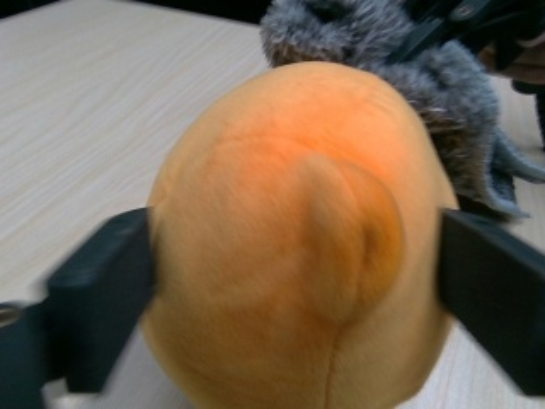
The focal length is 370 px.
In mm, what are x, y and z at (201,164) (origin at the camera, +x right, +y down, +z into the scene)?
(-16, -9, 85)

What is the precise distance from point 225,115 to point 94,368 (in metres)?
0.060

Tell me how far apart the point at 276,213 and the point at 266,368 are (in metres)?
0.035

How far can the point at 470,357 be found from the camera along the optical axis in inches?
6.63

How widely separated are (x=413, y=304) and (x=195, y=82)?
12.41 inches

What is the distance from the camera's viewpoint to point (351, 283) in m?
0.077

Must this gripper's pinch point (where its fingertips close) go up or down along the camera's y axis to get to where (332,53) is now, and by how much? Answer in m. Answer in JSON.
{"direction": "up", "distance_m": 0.063}

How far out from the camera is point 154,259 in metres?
0.087

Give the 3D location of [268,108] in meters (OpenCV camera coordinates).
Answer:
(-0.001, -0.023, 0.087)

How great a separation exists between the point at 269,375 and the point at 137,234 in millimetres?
43

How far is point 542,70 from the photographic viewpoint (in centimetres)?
19.9

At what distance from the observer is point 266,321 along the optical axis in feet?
0.265

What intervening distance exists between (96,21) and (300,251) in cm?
50.3

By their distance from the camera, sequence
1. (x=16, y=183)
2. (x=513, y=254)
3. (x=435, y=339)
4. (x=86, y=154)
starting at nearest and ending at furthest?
1. (x=513, y=254)
2. (x=435, y=339)
3. (x=16, y=183)
4. (x=86, y=154)

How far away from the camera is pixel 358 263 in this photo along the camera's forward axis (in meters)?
0.077

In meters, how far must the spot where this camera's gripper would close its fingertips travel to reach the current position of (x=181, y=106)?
0.236

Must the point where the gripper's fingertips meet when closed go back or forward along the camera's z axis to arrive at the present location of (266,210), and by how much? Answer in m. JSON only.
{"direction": "back", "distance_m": 0.034}

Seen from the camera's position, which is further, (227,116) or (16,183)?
(16,183)

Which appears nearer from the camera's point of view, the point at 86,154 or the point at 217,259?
the point at 217,259

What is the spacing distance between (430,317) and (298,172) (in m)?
0.048

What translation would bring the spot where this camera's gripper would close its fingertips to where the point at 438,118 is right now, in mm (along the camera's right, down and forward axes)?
(56, -40, 26)

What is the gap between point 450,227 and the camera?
8.8cm

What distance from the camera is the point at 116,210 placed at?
22.1 cm

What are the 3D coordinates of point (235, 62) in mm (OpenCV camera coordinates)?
(-39, -149, 387)

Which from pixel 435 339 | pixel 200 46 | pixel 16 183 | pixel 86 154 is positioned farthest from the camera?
pixel 200 46

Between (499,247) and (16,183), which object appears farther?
(16,183)

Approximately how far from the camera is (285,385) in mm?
84
